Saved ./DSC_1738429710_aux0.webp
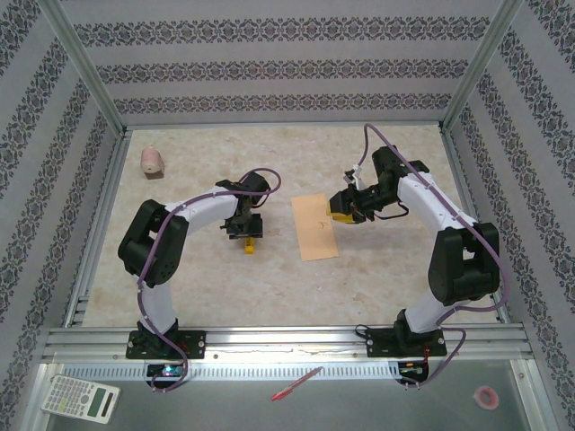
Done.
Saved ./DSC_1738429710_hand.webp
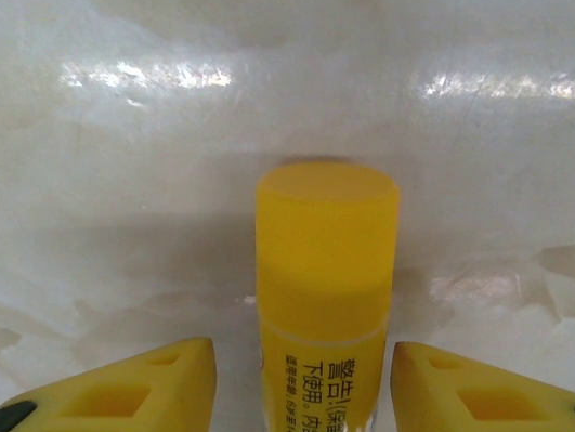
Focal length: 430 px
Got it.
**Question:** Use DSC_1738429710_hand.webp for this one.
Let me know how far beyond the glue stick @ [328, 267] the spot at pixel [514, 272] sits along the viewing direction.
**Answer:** 2.8 cm.

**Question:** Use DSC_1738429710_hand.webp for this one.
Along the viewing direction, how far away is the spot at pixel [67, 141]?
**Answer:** 8.4 cm.

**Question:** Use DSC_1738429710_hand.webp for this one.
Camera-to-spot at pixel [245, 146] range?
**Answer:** 8.5 cm.

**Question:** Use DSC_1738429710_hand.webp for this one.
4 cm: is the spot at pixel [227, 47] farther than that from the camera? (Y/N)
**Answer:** Y.

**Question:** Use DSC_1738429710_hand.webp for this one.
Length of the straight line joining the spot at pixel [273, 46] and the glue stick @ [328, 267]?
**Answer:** 4.2 cm.

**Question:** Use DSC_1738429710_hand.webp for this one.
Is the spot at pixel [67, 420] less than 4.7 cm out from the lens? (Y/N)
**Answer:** N.

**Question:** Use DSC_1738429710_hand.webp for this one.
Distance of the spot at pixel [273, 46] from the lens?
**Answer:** 7.8 cm.

